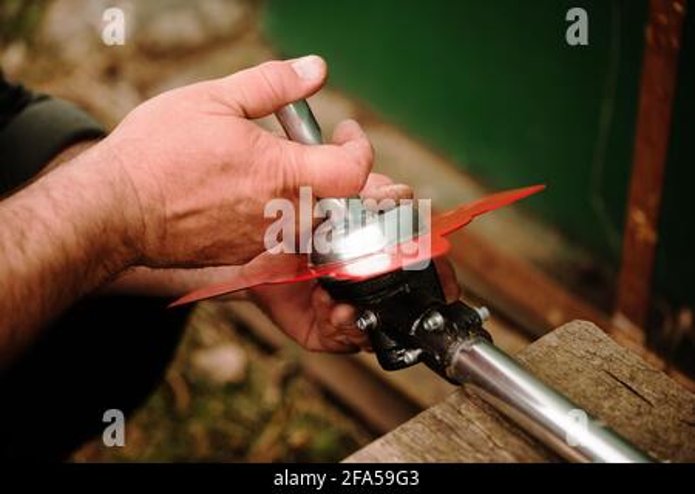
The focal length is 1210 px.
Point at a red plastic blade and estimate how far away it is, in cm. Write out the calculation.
Pixel: (368, 263)
Edges: (170, 306), (544, 186)
Span in pixels = √((544 − 170)² + (306 − 186)²) = 393 px
Actual span ≈ 23.9 cm
Depth = focal length × actual span ÷ span in pixels = 1210 × 23.9 ÷ 393 = 73.6 cm
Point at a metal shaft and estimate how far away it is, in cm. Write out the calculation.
Pixel: (539, 406)
Edges: (456, 352), (652, 460)
Span in pixels = √((652 − 456)² + (460 − 352)²) = 224 px
Actual span ≈ 13.0 cm
Depth = focal length × actual span ÷ span in pixels = 1210 × 13.0 ÷ 224 = 70.2 cm
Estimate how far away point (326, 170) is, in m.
0.788
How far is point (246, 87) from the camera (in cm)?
79.4
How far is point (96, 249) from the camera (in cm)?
78.8
